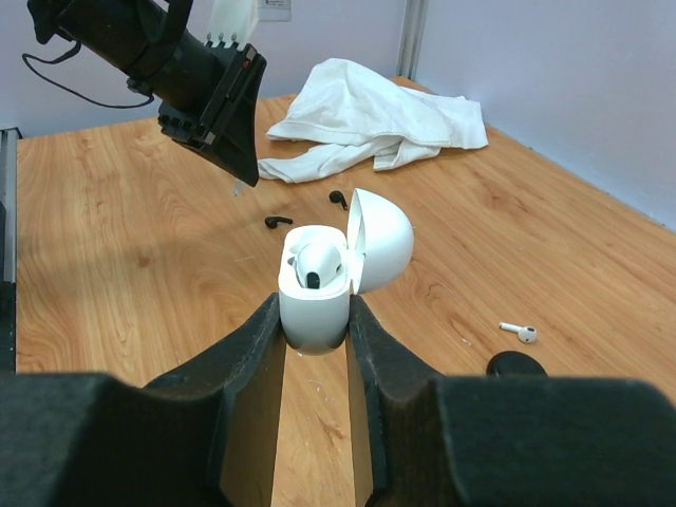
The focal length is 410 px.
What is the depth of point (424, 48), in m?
0.847
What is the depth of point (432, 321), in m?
0.389
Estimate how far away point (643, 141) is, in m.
0.544
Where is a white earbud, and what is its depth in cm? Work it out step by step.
Location: (318, 261)
Edge pixels: (295, 265), (340, 265)
Span in pixels = 340 - 295 = 45 px
Physical span ≈ 1.3 cm
Depth = focal length × physical span / span in pixels = 410 × 1.3 / 45 = 11.8 cm
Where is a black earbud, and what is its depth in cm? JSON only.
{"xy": [336, 198], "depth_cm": 52.0}
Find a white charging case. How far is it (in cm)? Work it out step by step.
Location: (376, 248)
Edge pixels: (282, 326), (389, 201)
Span in pixels = √((389 - 282)² + (326 - 201)²) = 165 px
Physical span ≈ 4.8 cm
Depth = focal length × physical span / span in pixels = 410 × 4.8 / 165 = 11.9 cm
